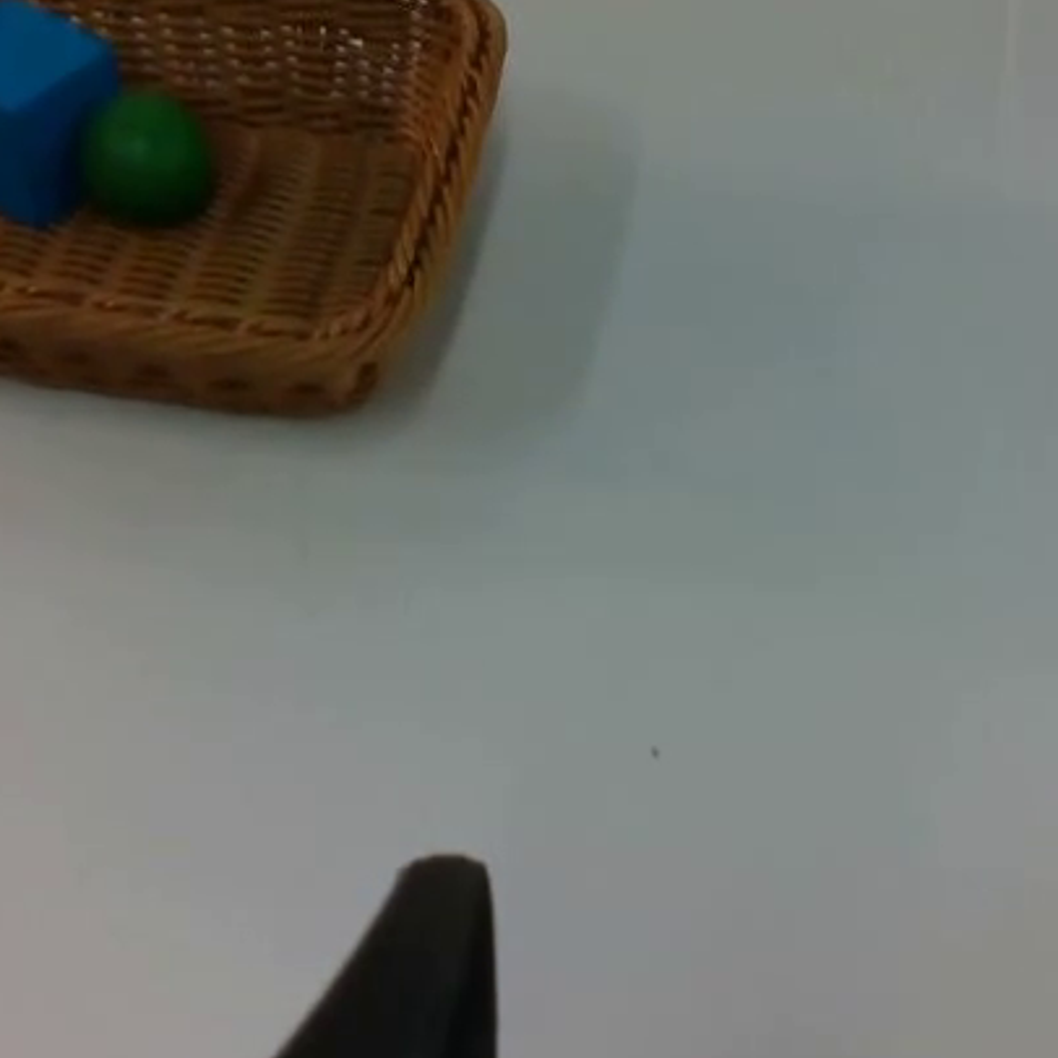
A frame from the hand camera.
Which object is physically narrower, the green ball seen at (x=144, y=152) or the blue cube seen at (x=6, y=87)?

The green ball.

Which way along the image's horizontal axis does the basket seen at (x=342, y=82) need to go to meet the green ball seen at (x=144, y=152)? Reply with left or right.

Left.

Horizontal direction for moving the basket seen at (x=342, y=82) to the blue cube seen at (x=6, y=87)? (left/right)

Left.

